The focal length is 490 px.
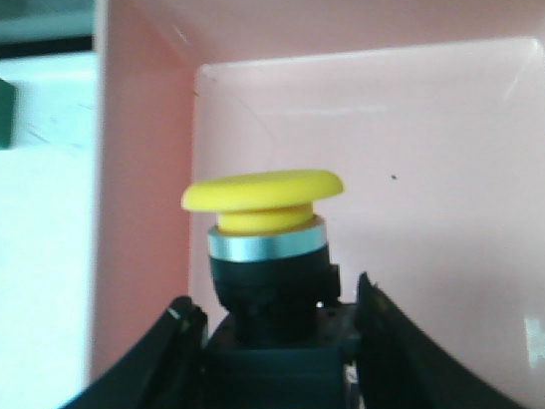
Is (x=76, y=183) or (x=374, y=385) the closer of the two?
(x=374, y=385)

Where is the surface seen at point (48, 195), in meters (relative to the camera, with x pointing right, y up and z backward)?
(-0.163, 0.007, -0.358)

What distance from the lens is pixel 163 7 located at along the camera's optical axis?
260 millimetres

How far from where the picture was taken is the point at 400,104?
1.024ft

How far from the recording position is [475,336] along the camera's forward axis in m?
0.278

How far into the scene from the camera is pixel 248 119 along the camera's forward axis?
331mm

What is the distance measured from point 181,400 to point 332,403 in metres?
0.029

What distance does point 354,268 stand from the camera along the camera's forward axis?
298 millimetres

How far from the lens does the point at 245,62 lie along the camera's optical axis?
0.329 meters

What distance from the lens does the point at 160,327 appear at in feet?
0.317

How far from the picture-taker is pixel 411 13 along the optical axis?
0.866ft

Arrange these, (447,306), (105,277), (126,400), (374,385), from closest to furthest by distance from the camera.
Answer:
(126,400) → (374,385) → (105,277) → (447,306)

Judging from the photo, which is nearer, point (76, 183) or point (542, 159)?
point (542, 159)

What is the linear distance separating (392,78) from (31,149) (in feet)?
0.870

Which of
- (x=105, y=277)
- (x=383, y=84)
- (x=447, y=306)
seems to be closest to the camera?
(x=105, y=277)

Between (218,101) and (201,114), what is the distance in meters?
0.015

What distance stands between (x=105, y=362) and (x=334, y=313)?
14.5 centimetres

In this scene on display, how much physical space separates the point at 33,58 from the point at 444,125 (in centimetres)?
30.3

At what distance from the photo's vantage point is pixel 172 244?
0.281 meters

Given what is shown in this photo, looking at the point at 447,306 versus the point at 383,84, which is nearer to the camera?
the point at 447,306

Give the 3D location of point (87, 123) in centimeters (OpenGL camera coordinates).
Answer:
(-13.6, 6.0, -36.1)

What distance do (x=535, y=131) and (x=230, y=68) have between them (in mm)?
195

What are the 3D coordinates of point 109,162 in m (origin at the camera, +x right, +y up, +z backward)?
(-0.077, 0.020, -0.231)
